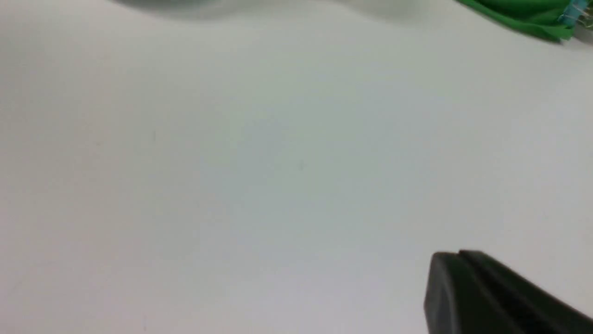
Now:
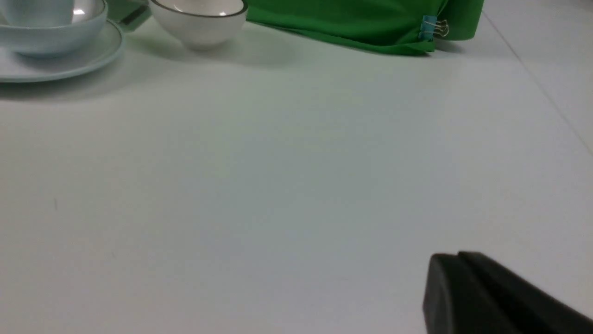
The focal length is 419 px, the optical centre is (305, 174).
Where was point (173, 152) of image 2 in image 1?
[272, 105]
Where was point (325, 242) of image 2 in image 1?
[393, 245]
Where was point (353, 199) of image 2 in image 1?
[432, 204]
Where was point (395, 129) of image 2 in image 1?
[498, 131]
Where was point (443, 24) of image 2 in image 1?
[590, 12]
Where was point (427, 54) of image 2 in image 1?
[560, 42]
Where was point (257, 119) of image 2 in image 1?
[359, 85]
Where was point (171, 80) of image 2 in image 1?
[284, 17]
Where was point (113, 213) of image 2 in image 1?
[208, 160]
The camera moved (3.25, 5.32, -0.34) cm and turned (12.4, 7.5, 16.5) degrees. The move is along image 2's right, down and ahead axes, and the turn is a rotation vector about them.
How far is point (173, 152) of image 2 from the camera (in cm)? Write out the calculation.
In image 1: (272, 105)
Lens distortion: small
Corrected for the turn = (272, 105) rotated by (-12.4, -7.5, -16.5) degrees = (212, 215)
Parallax in y = 215 − 152 = 63 px
Pixels from centre = 215 − 174 = 41 px
Depth = (focal length × move down − pixels from centre × move ahead) / parallax = (419 × 5.32 − 41 × (-0.34)) / 63 = (2229.08 − (-13.94)) / 63 = 2243.02 / 63 = 35.6 cm
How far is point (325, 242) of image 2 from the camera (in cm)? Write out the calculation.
In image 1: (393, 245)
Lens distortion: small
Corrected for the turn = (393, 245) rotated by (-12.4, -7.5, -16.5) degrees = (371, 318)
Parallax in y = 318 − 242 = 76 px
Pixels from centre = 318 − 174 = 144 px
Depth = (focal length × move down − pixels from centre × move ahead) / parallax = (419 × 5.32 − 144 × (-0.34)) / 76 = (2229.08 − (-48.96)) / 76 = 2278.04 / 76 = 30.0 cm
